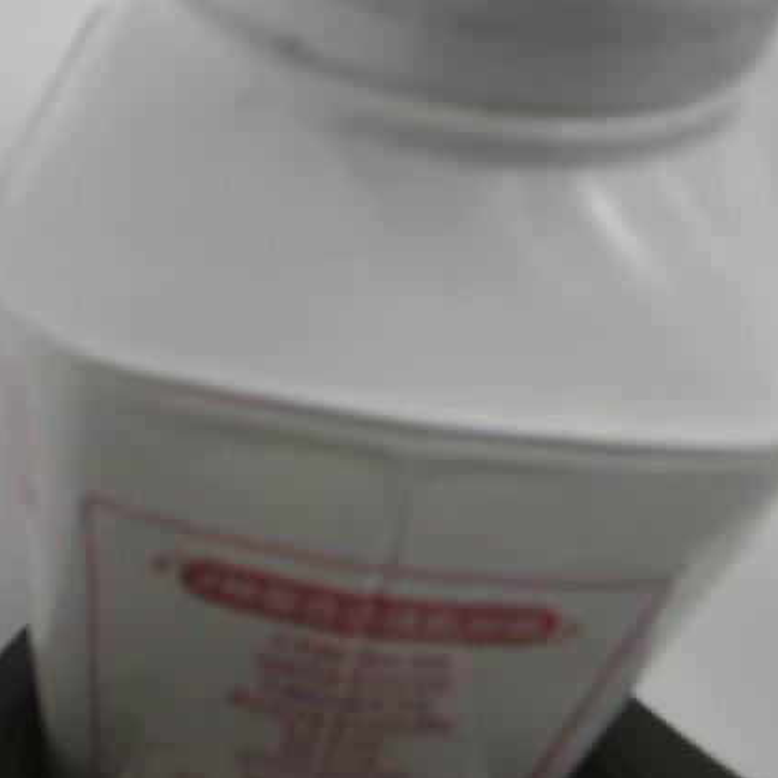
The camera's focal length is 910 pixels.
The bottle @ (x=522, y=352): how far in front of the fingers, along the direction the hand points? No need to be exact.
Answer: 3 inches
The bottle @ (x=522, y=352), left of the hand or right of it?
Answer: Right
